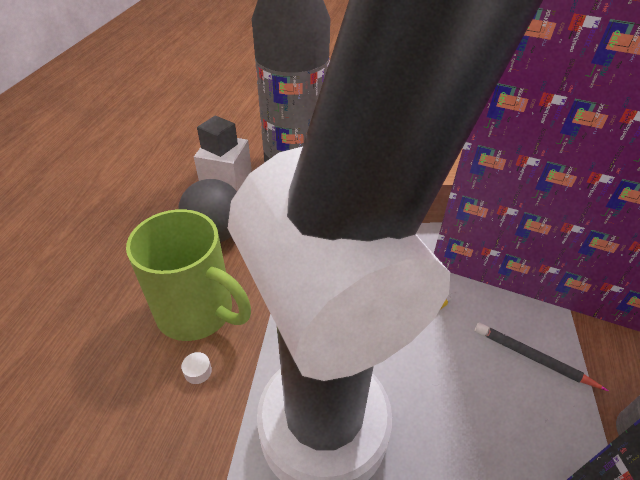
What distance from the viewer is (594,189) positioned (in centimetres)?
35.4

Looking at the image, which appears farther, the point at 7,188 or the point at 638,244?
the point at 7,188

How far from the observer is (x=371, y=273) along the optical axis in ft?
0.55

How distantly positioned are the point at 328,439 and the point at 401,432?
84mm

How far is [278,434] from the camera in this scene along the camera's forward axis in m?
0.32

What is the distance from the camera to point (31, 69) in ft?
2.48

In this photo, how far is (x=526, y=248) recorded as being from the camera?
416mm

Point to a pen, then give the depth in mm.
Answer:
[536, 355], 400 mm

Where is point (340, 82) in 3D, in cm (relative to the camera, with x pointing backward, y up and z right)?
(-15.6, 5.2, 0.7)

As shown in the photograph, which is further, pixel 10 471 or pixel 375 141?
pixel 10 471

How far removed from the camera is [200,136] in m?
0.52

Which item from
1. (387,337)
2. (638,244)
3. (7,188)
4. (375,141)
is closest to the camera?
(375,141)

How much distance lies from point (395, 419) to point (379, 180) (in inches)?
10.46

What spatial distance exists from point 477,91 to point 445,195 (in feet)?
1.18

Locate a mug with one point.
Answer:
[192,287]

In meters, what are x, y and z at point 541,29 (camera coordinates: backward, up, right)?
(-0.297, 0.134, 0.141)

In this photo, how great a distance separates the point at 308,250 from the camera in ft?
0.59

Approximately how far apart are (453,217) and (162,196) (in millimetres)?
333

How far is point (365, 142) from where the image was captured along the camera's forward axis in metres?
0.15
